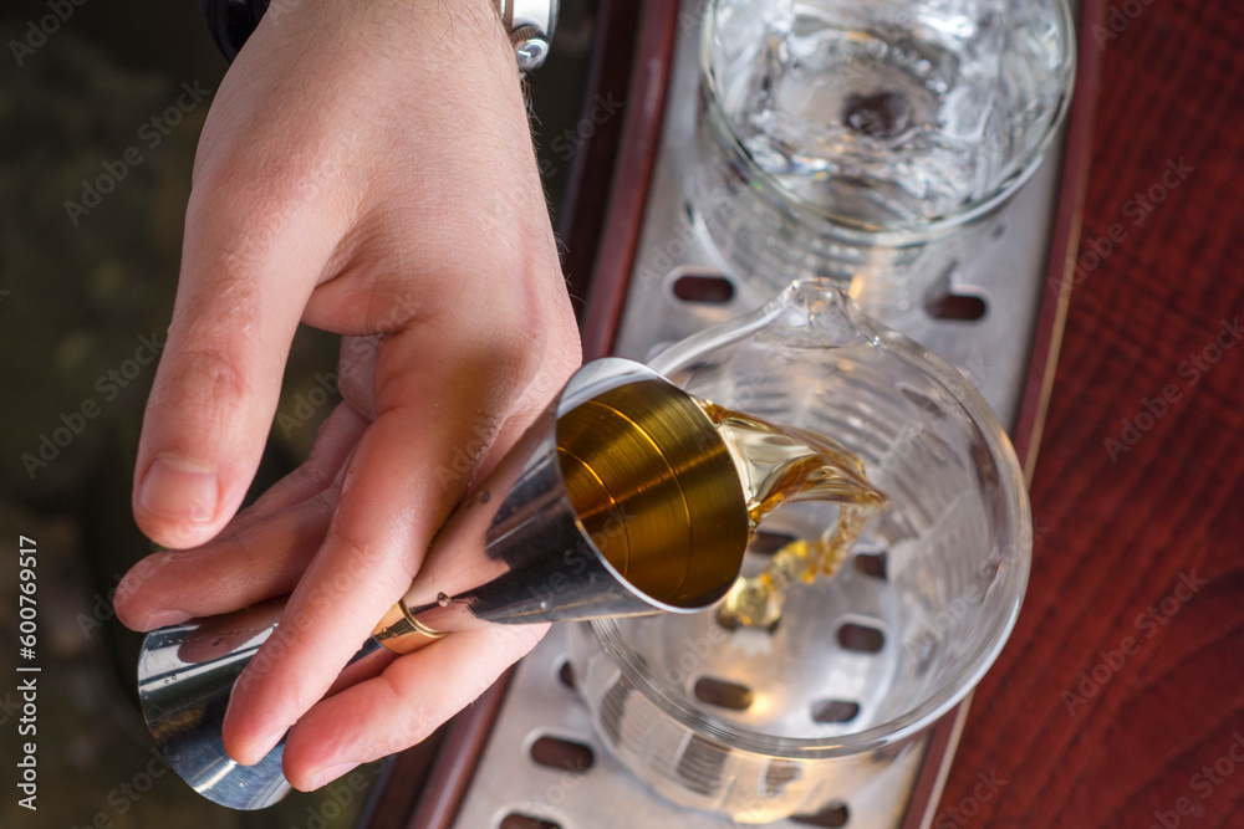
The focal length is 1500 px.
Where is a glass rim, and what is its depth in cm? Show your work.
Location: (1003, 583)
Edges: (786, 758), (939, 359)
Size in pixels = sqrt((939 - 786)^2 + (758 - 359)^2) = 427 px
Physical size: about 8.1 cm
Depth = focal length * physical size / size in pixels = 1500 * 8.1 / 427 = 28.5 cm
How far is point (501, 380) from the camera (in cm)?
27.0
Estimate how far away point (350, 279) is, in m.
0.274
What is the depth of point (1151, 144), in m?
0.376
